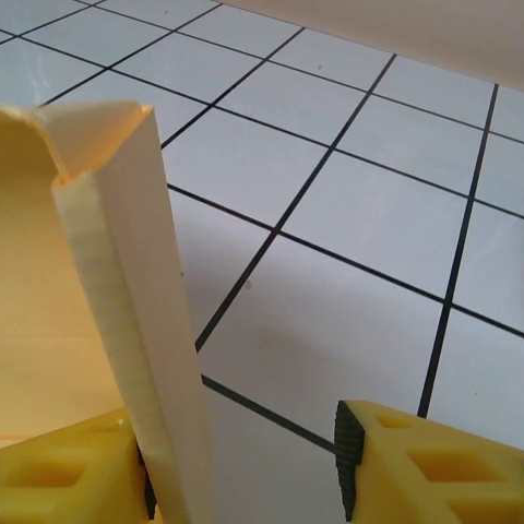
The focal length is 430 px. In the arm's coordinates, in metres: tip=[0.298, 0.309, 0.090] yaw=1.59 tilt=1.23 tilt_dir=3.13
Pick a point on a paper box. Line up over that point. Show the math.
Paper box: pixel (36, 262)
Spot straight below the gripper: (231, 520)
Offset right in the picture: about -0.056 m
Offset up in the picture: about 0.041 m
Picture right, in the arm's axes = (cos(yaw), sin(yaw)) = (cos(1.59), sin(1.59)) = (-0.019, 1.000)
Picture up, in the arm's axes = (-sin(yaw), cos(yaw)) = (-1.000, -0.019)
Move = offset right * picture right + offset up * picture up = -0.056 * (-0.019, 1.000) + 0.041 * (-1.000, -0.019) = (-0.040, -0.057) m
Goal = tip + move = (0.298, 0.309) + (-0.040, -0.057) = (0.258, 0.252) m
Distance to move = sqrt((-0.040)^2 + (-0.057)^2) = 0.070 m
Lined up before the move (within 0.02 m)? 0.070 >= 0.02, so no
